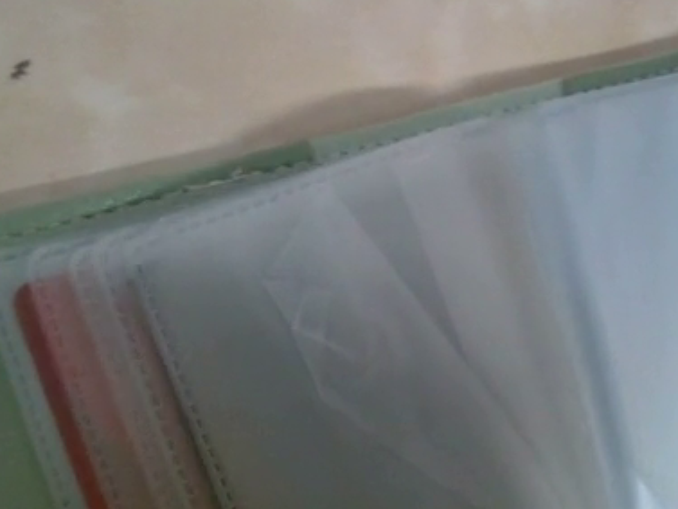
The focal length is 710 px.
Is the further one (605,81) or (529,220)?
(605,81)

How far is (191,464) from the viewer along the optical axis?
94 millimetres

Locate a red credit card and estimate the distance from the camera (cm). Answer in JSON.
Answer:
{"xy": [56, 412], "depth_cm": 9.3}

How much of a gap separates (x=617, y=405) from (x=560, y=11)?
67mm

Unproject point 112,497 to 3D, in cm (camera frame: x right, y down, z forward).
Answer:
(-3.0, 3.2, 9.3)

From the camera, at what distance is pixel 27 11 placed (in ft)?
0.329

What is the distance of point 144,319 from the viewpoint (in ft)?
0.306

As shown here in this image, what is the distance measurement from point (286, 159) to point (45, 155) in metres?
0.032

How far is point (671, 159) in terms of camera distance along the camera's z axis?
10.9 cm

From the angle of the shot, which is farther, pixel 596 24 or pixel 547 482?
pixel 596 24

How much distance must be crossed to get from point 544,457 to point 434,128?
5.4 centimetres

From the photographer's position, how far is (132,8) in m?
0.104

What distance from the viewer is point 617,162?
0.107 meters

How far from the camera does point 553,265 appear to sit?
0.103 meters

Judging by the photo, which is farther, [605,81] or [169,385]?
[605,81]

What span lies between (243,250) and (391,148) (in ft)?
0.081

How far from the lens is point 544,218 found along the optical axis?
0.103m

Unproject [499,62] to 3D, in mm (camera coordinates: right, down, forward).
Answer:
(26, -31, 117)
